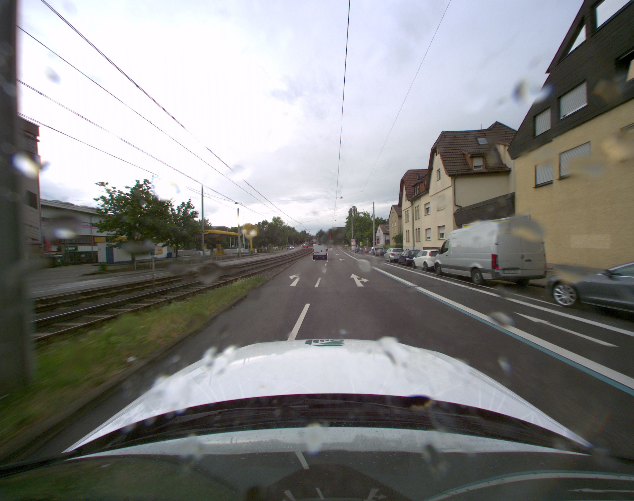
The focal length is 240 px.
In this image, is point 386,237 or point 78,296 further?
point 386,237

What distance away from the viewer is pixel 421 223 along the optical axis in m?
32.6

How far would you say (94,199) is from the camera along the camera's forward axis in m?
22.4

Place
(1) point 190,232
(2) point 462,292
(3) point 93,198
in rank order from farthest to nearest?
(1) point 190,232 > (3) point 93,198 > (2) point 462,292

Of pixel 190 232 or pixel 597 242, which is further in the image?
pixel 190 232

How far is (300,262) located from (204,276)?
13459 mm

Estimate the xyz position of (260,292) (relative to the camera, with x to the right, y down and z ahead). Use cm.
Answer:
(-224, 156, 864)

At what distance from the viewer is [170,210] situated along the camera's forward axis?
3181 centimetres

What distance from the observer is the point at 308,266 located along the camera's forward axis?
21198mm

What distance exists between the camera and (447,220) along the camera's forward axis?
951 inches

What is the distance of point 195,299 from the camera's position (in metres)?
7.12

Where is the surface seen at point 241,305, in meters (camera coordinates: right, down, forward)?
(-2.25, 1.55, 6.65)

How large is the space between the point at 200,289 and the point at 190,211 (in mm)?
26570

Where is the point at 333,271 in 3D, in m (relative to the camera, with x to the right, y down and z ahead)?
(0.85, 1.50, 15.94)

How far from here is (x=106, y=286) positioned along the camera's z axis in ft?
42.5

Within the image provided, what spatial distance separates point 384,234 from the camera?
79.4m

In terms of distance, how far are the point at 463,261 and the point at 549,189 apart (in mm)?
6995

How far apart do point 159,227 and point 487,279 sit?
96.2 ft

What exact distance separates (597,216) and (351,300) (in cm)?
1185

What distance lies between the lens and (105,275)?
20154mm

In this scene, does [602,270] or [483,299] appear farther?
[483,299]

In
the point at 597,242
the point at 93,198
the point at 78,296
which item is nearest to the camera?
the point at 78,296

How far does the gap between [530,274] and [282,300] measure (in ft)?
30.0
